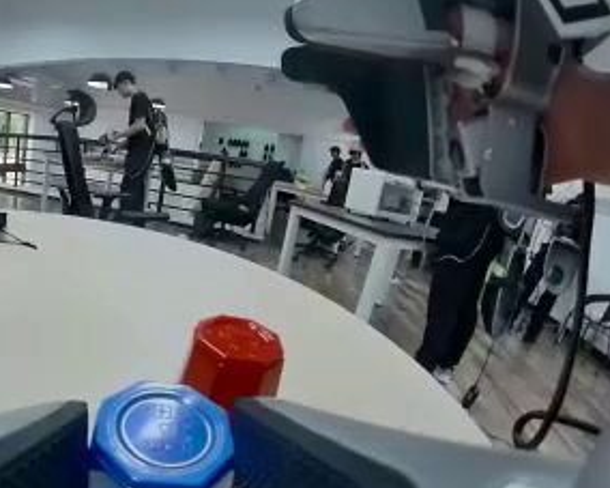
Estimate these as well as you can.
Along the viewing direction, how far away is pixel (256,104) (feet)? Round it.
15
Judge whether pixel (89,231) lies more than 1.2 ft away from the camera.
yep
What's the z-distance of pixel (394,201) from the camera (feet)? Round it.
7
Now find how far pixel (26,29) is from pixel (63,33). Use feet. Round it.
2
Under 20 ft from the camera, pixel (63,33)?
yep
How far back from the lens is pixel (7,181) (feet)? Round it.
11
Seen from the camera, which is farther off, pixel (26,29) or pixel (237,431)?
pixel (26,29)
